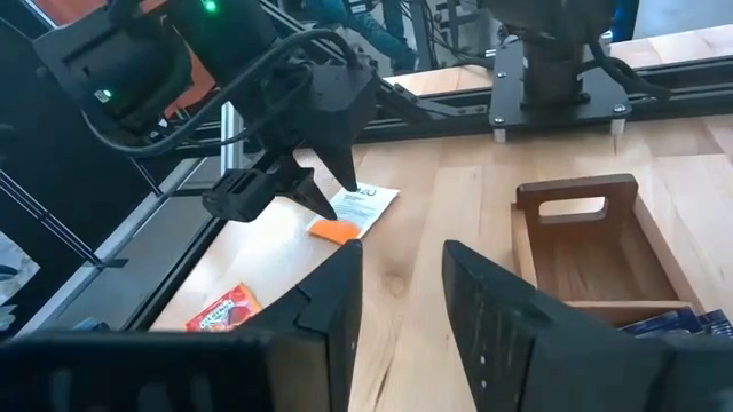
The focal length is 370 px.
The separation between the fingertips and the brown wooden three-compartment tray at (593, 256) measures 204 mm.
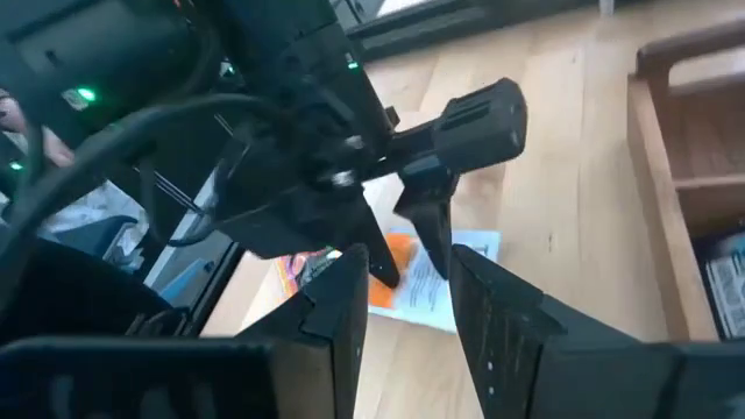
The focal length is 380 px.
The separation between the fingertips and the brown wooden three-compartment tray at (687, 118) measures 207 mm.
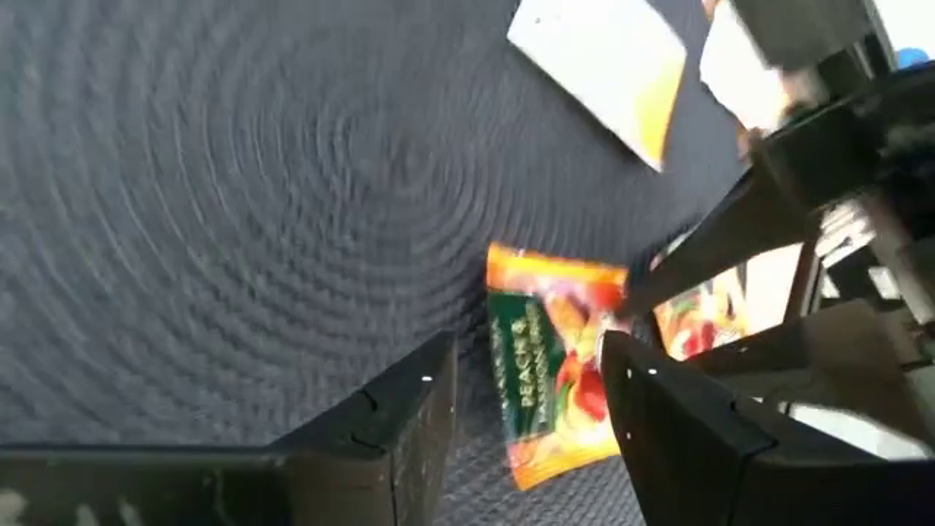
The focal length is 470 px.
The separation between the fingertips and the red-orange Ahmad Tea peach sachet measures 52 mm.
